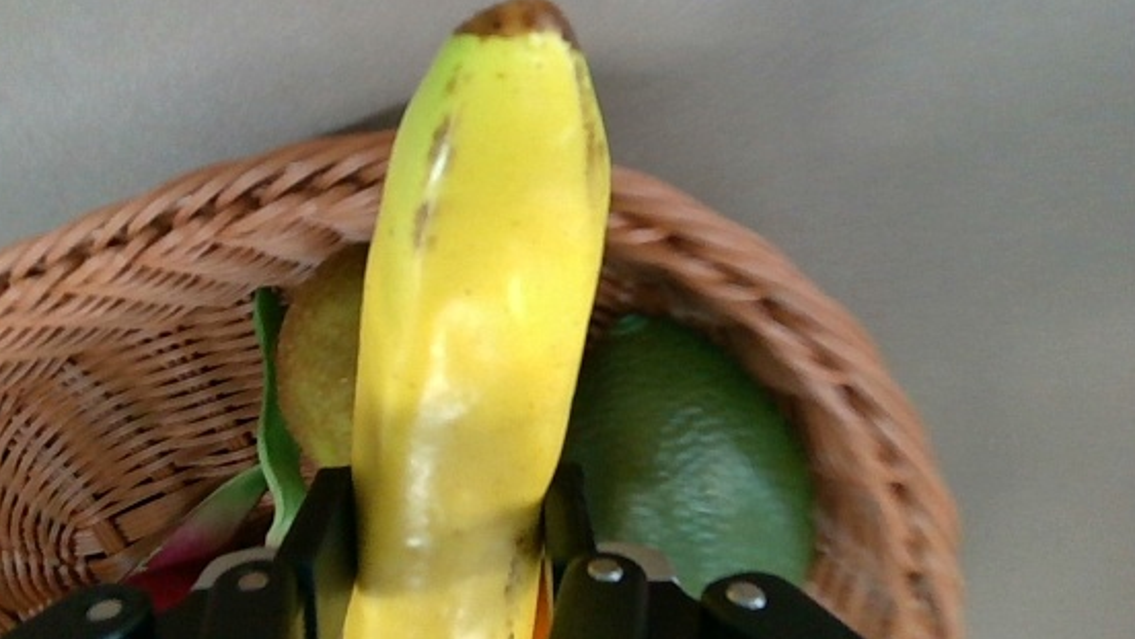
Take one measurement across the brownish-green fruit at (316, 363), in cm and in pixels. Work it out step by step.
Real size ≈ 5.3 cm
Edges: (308, 460), (325, 259)
Size in pixels = √((325 − 308)² + (460 − 259)²) = 202 px
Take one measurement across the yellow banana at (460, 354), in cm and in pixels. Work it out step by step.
Real size ≈ 3.6 cm
Edges: (361, 338), (574, 374)
Size in pixels = √((574 − 361)² + (374 − 338)²) = 216 px
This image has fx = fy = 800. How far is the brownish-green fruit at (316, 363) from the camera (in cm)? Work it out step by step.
Depth = focal length × real size / size in pixels = 800 × 5.3 / 202 = 21.0 cm
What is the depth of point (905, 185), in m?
0.223
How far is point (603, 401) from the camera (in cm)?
19.0
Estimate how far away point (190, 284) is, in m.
0.223
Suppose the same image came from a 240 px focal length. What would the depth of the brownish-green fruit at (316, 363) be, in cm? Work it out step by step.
Depth = focal length × real size / size in pixels = 240 × 5.3 / 202 = 6.3 cm
